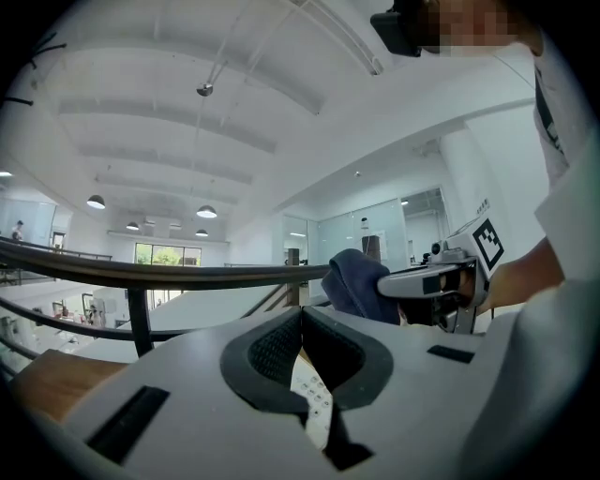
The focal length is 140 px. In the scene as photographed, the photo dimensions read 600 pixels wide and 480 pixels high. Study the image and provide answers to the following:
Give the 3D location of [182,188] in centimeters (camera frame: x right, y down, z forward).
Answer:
(-460.6, -197.4, 430.4)

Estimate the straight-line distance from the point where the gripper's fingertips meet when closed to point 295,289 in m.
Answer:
2.779

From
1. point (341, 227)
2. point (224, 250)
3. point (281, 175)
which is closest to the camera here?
point (281, 175)

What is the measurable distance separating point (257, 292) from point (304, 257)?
10.304 ft

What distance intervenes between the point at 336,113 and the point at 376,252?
112.46 inches

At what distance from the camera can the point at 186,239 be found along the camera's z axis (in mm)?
5838

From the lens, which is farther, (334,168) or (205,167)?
(205,167)

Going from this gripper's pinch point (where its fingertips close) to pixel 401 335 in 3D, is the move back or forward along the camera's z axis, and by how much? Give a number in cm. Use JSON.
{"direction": "back", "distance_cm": 5.5}

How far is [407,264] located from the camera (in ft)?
10.410

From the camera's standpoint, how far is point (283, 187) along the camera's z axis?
11.201ft

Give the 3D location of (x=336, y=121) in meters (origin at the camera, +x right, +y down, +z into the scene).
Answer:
(0.669, -2.362, 2.284)

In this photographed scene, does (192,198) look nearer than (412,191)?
No

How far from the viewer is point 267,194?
4026 mm

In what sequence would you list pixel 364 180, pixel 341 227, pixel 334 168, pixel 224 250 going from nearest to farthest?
pixel 334 168, pixel 364 180, pixel 341 227, pixel 224 250

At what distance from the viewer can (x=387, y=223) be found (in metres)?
3.694

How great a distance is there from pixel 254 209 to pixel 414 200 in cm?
506.5

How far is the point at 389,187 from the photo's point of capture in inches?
143.39

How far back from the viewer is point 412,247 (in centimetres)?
378.6

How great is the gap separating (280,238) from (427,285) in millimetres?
4191

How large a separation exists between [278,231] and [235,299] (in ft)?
8.469

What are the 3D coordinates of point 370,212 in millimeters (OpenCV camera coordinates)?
(2129, -868, 4111)

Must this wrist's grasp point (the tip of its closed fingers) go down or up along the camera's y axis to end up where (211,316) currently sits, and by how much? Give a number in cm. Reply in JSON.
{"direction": "down", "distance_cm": 103.2}

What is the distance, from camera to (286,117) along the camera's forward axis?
9.034 feet

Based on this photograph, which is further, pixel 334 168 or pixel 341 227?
pixel 341 227

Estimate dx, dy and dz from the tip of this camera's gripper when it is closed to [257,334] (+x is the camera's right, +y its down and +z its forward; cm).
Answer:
(-3.2, -0.3, -4.5)

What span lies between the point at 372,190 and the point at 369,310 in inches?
184.72

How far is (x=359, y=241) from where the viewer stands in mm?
4315
